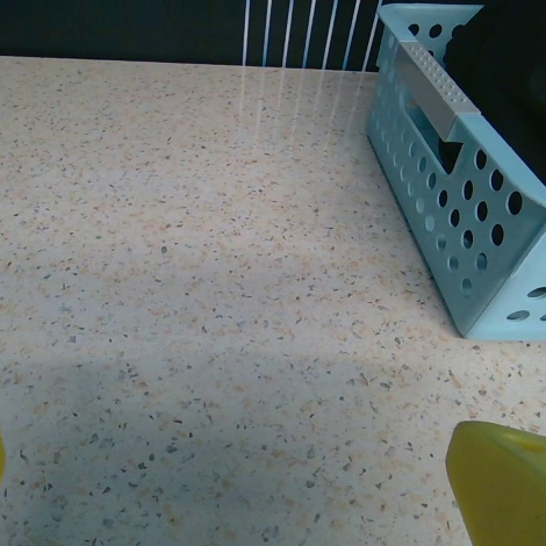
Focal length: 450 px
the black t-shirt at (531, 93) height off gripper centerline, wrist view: up 5.6 cm
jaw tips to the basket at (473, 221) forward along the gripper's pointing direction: 11.5 cm
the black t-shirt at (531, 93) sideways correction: right 13.2 cm
